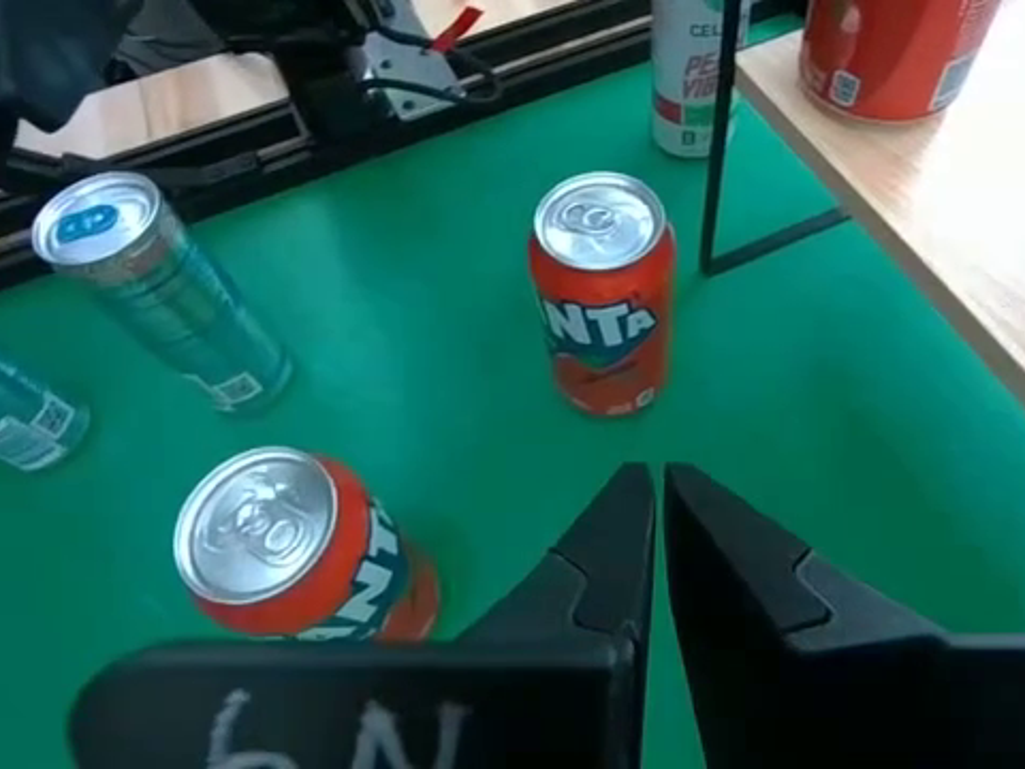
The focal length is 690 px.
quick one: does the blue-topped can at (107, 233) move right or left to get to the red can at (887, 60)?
right
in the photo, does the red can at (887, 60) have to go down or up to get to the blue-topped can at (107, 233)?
down
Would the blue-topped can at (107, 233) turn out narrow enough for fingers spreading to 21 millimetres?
nope
